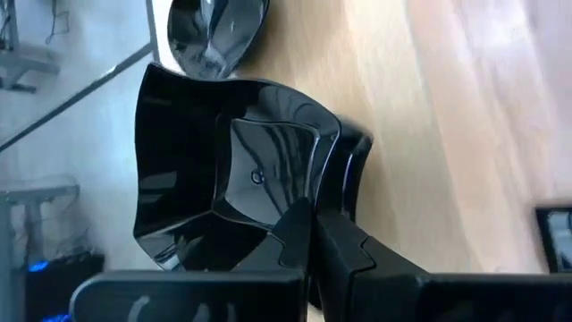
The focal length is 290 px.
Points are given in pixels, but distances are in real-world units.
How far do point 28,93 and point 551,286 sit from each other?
13.604ft

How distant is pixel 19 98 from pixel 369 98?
166.86 inches

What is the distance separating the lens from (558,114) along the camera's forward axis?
0.727 ft

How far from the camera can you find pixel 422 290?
0.122 ft

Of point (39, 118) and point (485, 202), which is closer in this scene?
point (485, 202)

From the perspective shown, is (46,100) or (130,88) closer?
(130,88)

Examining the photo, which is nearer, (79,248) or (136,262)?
(136,262)

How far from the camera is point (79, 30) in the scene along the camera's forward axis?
2409mm

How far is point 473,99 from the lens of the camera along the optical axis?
25.0 centimetres

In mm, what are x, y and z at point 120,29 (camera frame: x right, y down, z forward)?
(-1225, -979, 2094)

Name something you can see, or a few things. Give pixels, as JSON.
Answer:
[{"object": "glossy black wavy-edged square dish", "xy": [238, 170]}]

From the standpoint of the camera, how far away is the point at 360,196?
306mm

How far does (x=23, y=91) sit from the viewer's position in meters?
3.08

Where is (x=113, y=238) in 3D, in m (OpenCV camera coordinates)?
(-1.313, 0.560, 2.167)

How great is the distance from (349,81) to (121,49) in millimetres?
2316

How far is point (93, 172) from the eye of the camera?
2.31m

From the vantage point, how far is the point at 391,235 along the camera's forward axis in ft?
0.95

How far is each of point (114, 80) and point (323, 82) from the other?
2.30 m
